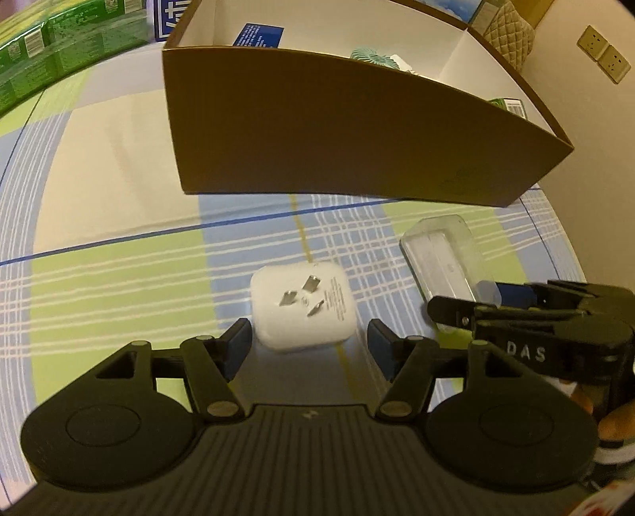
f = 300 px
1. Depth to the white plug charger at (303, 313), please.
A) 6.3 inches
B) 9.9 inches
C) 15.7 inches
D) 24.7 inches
A
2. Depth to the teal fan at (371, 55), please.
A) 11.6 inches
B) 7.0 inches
A
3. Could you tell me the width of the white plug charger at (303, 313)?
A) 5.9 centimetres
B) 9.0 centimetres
A
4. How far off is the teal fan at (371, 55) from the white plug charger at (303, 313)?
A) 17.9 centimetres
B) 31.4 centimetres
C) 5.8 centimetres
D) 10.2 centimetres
B
